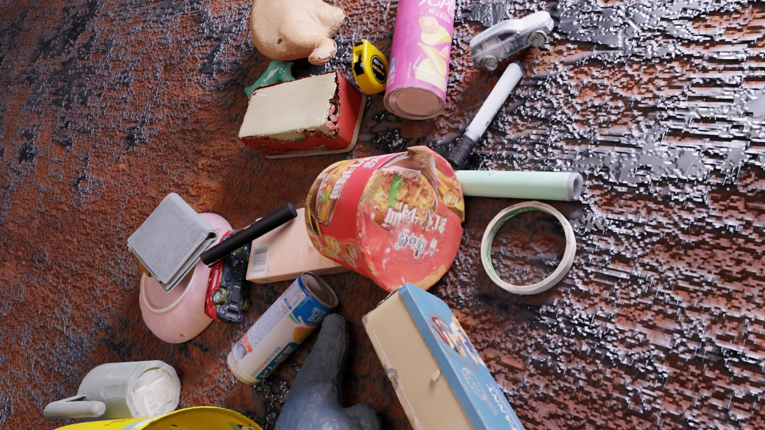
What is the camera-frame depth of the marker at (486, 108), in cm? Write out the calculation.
Edges: (520, 62), (452, 166)
Real span parallel to the image plane ≈ 12.9 cm
Apparent span = √((520 − 452)² + (166 − 62)²) = 124 px
Focal length ≈ 550 px
Distance from the camera = focal length × real span ÷ apparent span = 550 × 12.9 ÷ 124 = 57.2 cm
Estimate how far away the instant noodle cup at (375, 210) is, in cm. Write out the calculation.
Edges: (304, 219), (465, 219)
Real span parallel to the image plane ≈ 15.9 cm
Apparent span = 465 − 304 = 161 px
Distance from the camera = focal length × real span ÷ apparent span = 550 × 15.9 ÷ 161 = 54.3 cm
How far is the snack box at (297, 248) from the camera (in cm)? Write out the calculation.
Edges: (247, 269), (348, 269)
Real span parallel to the image plane ≈ 12.2 cm
Apparent span = 348 − 247 = 101 px
Distance from the camera = focal length × real span ÷ apparent span = 550 × 12.2 ÷ 101 = 66.4 cm
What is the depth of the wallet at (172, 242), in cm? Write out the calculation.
Edges: (199, 214), (144, 272)
Real span parallel to the image plane ≈ 10.8 cm
Apparent span = √((199 − 144)² + (272 − 214)²) = 80 px
Distance from the camera = focal length × real span ÷ apparent span = 550 × 10.8 ÷ 80 = 74.2 cm
